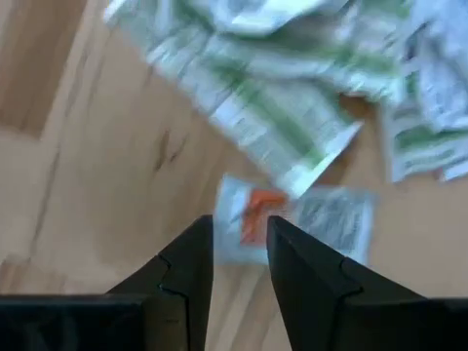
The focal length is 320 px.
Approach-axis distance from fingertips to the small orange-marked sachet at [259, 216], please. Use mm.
8

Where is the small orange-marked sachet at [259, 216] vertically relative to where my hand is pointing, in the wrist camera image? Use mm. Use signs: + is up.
2

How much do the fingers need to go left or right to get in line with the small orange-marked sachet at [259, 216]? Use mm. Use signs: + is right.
8

